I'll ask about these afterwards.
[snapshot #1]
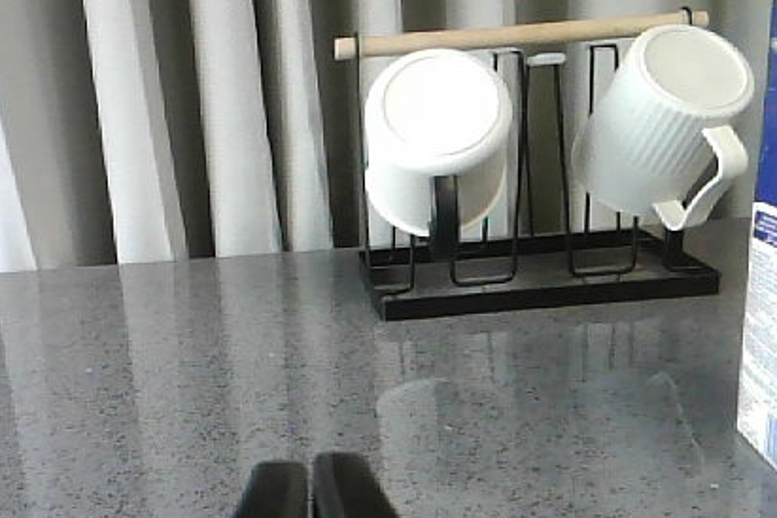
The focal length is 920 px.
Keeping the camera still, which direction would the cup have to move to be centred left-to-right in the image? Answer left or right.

Left

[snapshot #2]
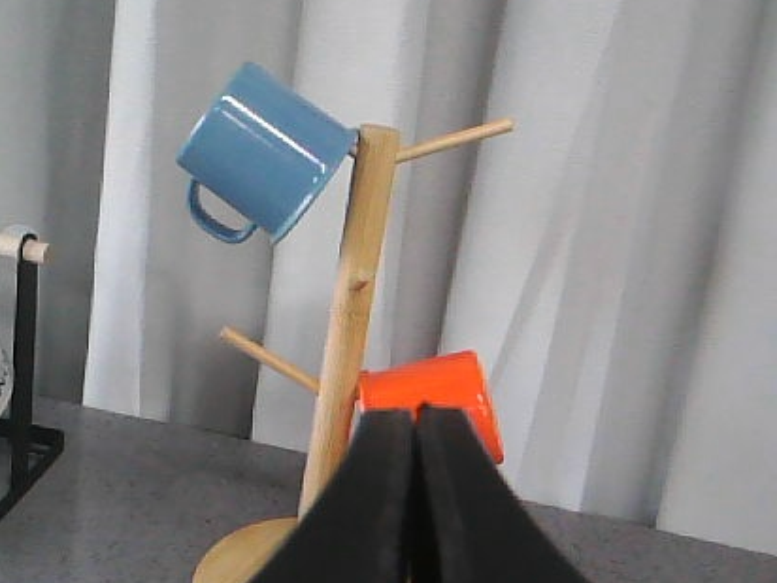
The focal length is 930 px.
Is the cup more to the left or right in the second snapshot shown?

Left

